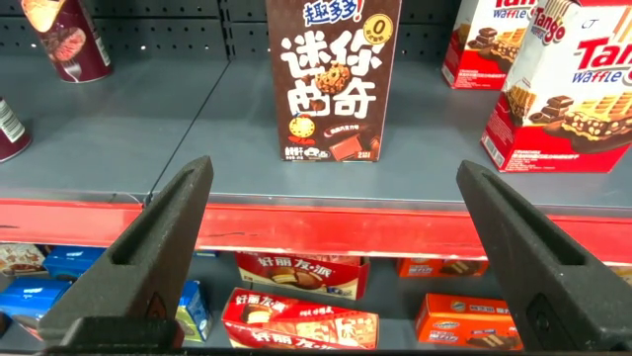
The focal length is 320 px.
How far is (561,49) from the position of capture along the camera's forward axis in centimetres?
19.2

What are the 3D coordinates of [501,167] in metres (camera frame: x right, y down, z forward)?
(0.146, -0.007, 0.250)

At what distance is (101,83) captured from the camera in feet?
1.338

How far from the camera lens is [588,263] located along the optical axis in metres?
0.074

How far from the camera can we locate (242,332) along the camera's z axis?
476 millimetres

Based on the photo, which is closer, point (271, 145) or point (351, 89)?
point (351, 89)

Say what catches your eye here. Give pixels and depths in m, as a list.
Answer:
- brown cookie box (331, 80): 0.219 m

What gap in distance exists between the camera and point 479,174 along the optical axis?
4.24 inches

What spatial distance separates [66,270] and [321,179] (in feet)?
1.679

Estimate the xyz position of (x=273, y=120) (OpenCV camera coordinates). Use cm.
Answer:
(-4.2, -5.8, 33.2)

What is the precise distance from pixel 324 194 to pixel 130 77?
0.335m

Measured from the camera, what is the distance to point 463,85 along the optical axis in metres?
0.357

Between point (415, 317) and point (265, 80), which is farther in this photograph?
point (415, 317)

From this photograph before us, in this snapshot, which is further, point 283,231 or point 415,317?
point 415,317

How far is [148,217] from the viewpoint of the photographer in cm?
8.5

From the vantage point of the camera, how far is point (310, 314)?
46.3 cm

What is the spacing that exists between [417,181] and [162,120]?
0.263 m

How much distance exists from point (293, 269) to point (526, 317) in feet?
1.667
